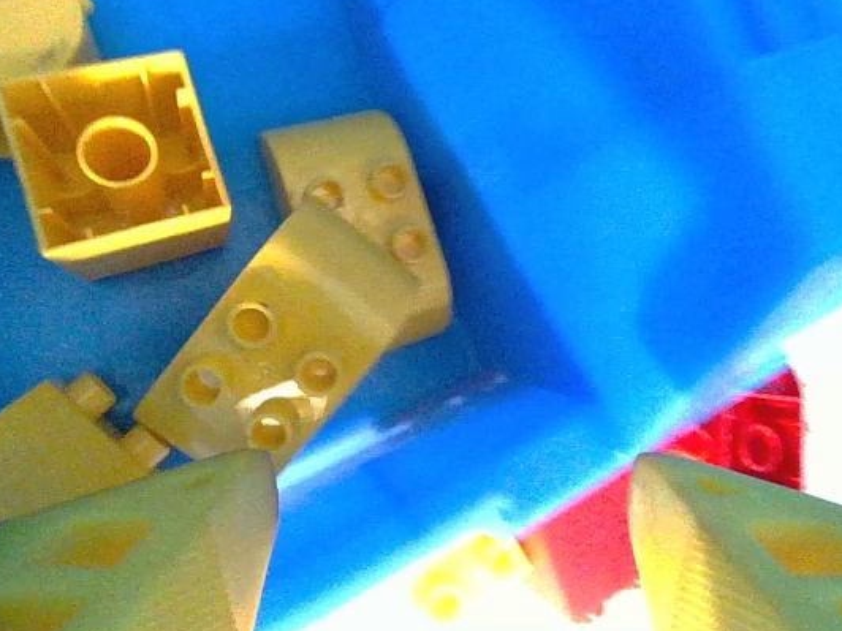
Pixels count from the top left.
In this view, are the fingertips located to the left of the red lego near (578, 549)? Format: JSON
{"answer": true}
Would a leftward move of the gripper carry it away from the yellow brick near (111, 146)? Format: JSON
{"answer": false}
Would the gripper fingertips overshoot the red lego near (578, 549) given a forward move of 6 centimeters? Format: JSON
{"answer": true}
